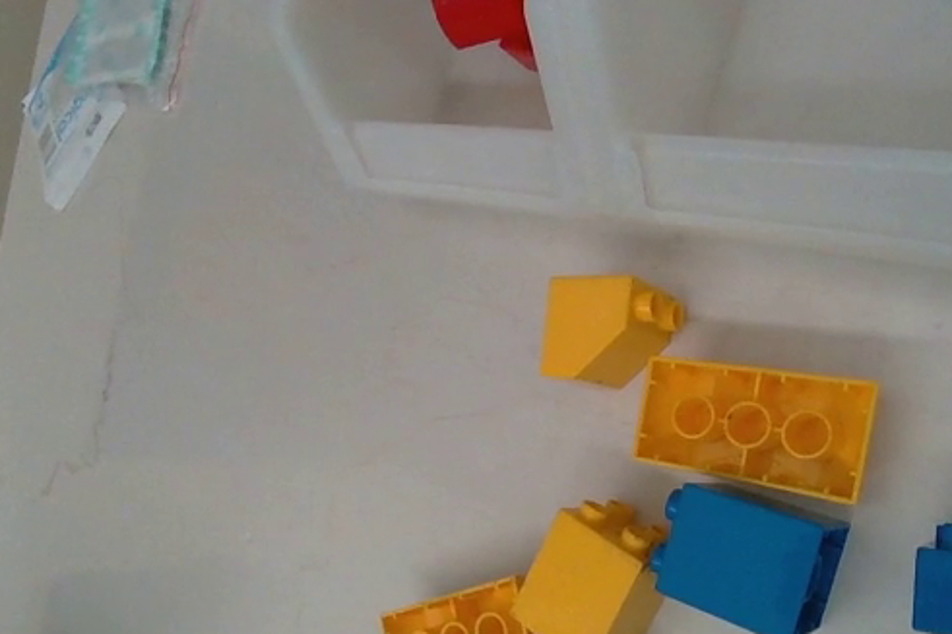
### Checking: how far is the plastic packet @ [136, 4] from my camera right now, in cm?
roughly 46 cm

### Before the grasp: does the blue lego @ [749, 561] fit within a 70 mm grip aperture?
yes

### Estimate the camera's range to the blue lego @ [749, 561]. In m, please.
roughly 0.20 m

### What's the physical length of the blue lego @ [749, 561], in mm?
roughly 47 mm

